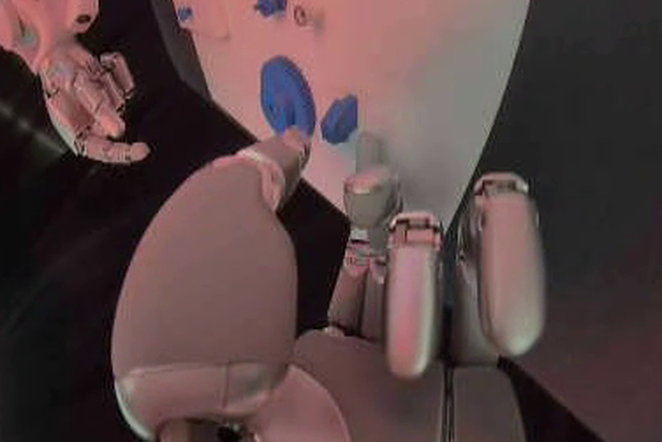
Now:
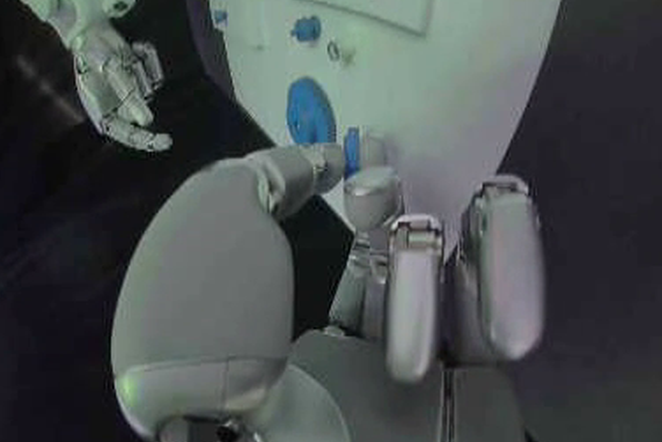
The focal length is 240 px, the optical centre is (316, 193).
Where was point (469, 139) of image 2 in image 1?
[461, 82]
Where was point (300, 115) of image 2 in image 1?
[274, 97]
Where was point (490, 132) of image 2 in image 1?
[484, 69]
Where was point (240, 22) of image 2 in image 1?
[205, 14]
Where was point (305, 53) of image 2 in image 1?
[273, 28]
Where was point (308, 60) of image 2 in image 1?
[277, 35]
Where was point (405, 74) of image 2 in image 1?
[381, 24]
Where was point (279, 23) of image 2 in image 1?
[243, 4]
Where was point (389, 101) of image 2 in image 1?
[367, 58]
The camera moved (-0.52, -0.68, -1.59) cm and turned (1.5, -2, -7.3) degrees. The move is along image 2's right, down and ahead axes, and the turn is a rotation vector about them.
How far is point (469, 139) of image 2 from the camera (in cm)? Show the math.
Same point in image 1: (461, 82)
Lens distortion: too large to triangulate
Depth by eye ≈ 10.3 cm
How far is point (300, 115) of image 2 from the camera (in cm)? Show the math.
Same point in image 1: (274, 97)
Lens distortion: too large to triangulate
Depth by eye ≈ 19.4 cm
